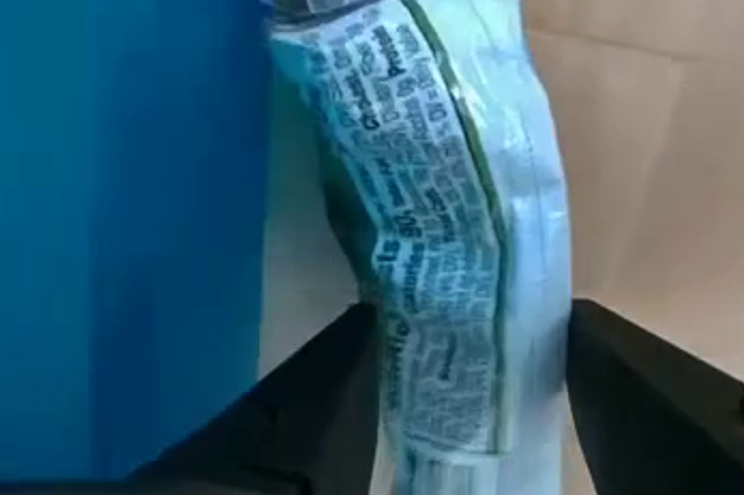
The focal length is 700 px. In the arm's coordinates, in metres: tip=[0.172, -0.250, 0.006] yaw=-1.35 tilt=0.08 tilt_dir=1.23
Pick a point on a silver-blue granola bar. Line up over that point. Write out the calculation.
Silver-blue granola bar: pixel (429, 217)
Spot straight below the gripper: (466, 323)
Offset right in the image ~ -0.005 m
Offset up in the image ~ 0.022 m
Image right, in the arm's axes = (cos(yaw), sin(yaw)) = (cos(-1.35), sin(-1.35)) = (0.219, -0.976)
Image up, in the arm's axes = (-sin(yaw), cos(yaw)) = (0.976, 0.219)
Move = offset right * image right + offset up * image up = -0.005 * (0.219, -0.976) + 0.022 * (0.976, 0.219) = (0.020, 0.010) m
Goal = tip + move = (0.172, -0.250) + (0.020, 0.010) = (0.192, -0.240) m
Distance to move = sqrt(0.020**2 + 0.010**2) = 0.022 m
Lined up already (within 0.02 m)? 0.022 >= 0.02, so no
